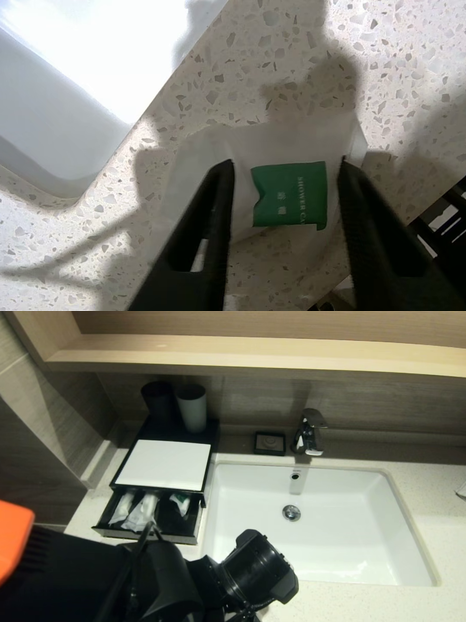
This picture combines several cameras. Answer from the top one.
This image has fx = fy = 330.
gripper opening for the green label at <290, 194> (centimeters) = 2.5
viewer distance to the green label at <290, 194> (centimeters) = 12.6
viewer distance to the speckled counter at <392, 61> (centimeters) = 13.0
